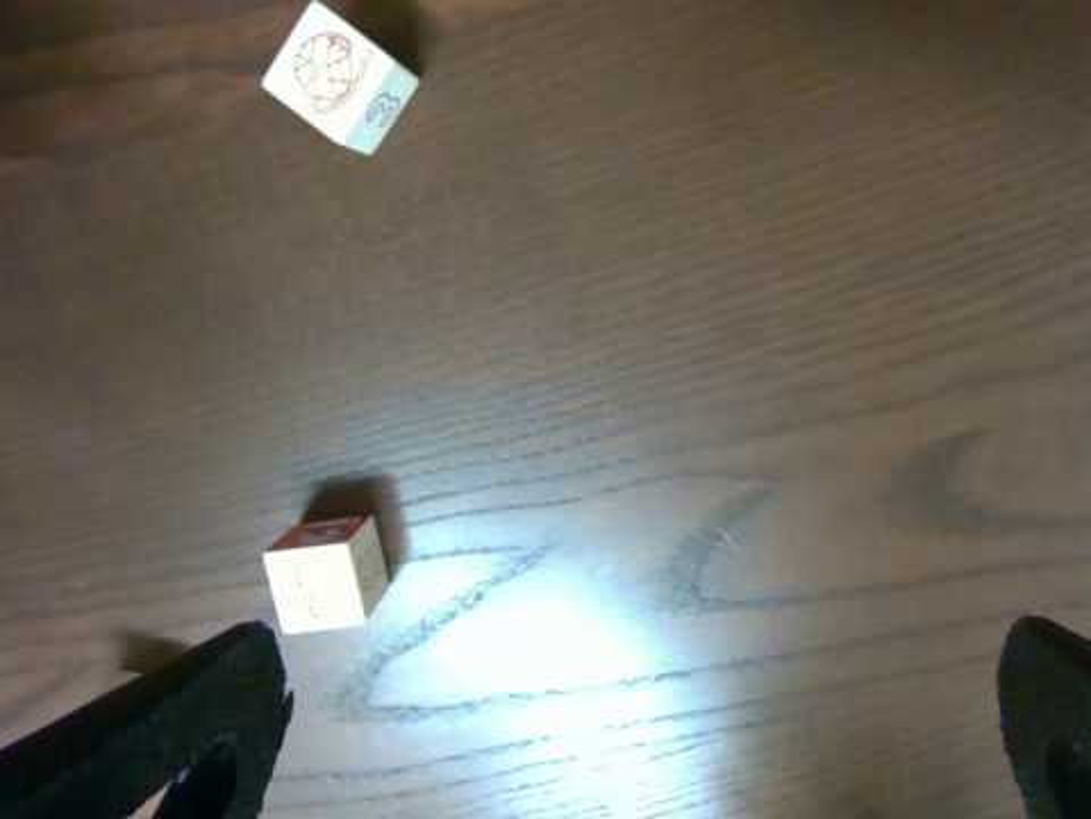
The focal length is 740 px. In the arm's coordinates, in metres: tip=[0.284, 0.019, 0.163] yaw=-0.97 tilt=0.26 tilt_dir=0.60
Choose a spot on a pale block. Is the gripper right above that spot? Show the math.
Pale block: at (326, 567)
Going straight down, the gripper lands at: (632, 422)
Error right in the image ~ -0.103 m
Error up in the image ~ -0.044 m
Image right, in the arm's axes = (cos(yaw), sin(yaw)) = (cos(-0.97), sin(-0.97)) = (0.565, -0.825)
Image up, in the arm's axes = (-sin(yaw), cos(yaw)) = (0.825, 0.565)
Move = error right * image right + error up * image up = -0.103 * (0.565, -0.825) + (-0.044) * (0.825, 0.565) = (-0.094, 0.060) m
Target = tip + move = (0.284, 0.019) + (-0.094, 0.060) = (0.190, 0.079) m
Length of the move = sqrt((-0.094)**2 + 0.060**2) = 0.112 m
Lined up (within 0.02 m)? 0.112 >= 0.02, so no
